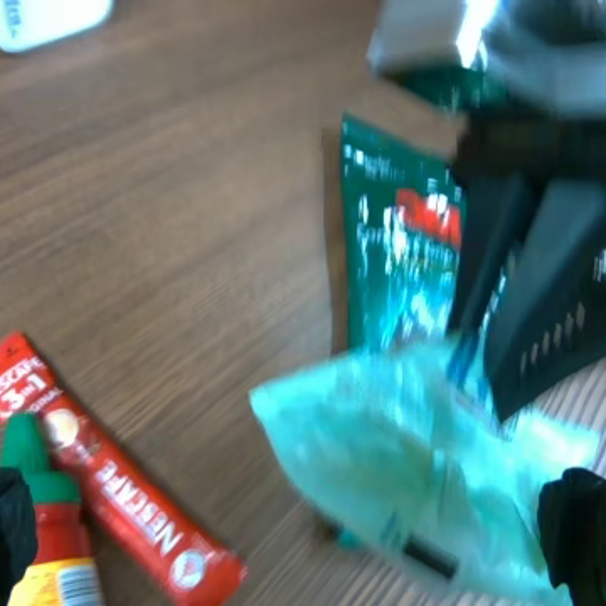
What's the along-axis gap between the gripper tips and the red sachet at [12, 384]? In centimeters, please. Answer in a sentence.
In the gripper's forward direction, the gap from the tips to the red sachet at [12, 384] measures 12.9 centimeters.

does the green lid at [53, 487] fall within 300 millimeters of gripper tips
Yes

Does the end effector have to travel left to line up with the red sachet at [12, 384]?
Yes

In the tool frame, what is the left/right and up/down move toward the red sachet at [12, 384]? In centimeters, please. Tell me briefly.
Shift 12.5 centimeters to the left and 6.5 centimeters down.

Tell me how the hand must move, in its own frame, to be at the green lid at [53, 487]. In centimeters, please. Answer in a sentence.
It's 9.1 centimeters to the left, 8.0 centimeters down and 8.3 centimeters forward.

